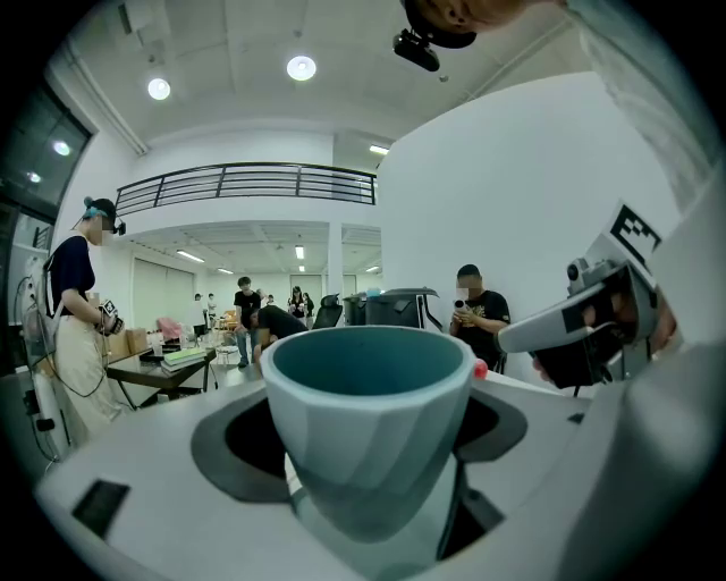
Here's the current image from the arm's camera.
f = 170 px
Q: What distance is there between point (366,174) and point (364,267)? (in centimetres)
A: about 309.9 centimetres
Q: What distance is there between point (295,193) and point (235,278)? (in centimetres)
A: about 455.7 centimetres
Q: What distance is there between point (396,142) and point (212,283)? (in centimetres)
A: about 708.8 centimetres
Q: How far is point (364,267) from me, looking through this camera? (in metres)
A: about 5.848 metres
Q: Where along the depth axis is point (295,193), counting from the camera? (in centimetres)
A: about 281.9 centimetres
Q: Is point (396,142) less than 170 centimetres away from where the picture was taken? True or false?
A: false
